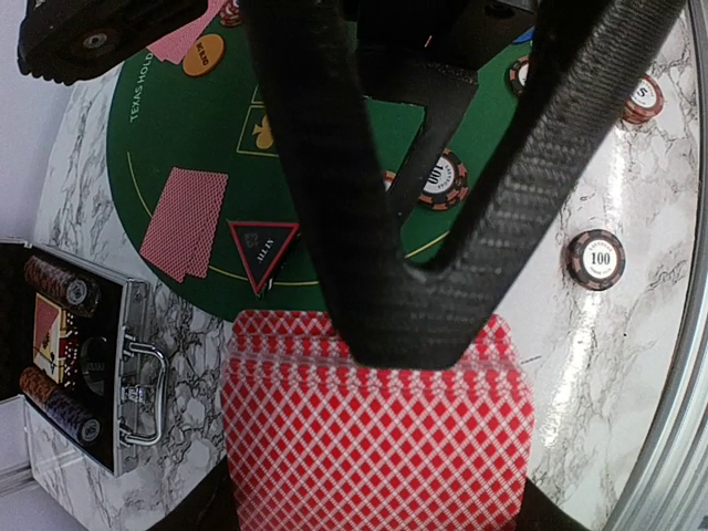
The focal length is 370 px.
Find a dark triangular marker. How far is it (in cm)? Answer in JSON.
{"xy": [263, 247], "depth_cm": 26.7}
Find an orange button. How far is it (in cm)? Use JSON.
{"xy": [201, 53], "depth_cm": 30.1}
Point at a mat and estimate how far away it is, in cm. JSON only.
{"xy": [155, 144], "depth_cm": 31.1}
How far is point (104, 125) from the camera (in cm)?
33.8
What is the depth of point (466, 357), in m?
0.065
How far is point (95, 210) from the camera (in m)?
0.333
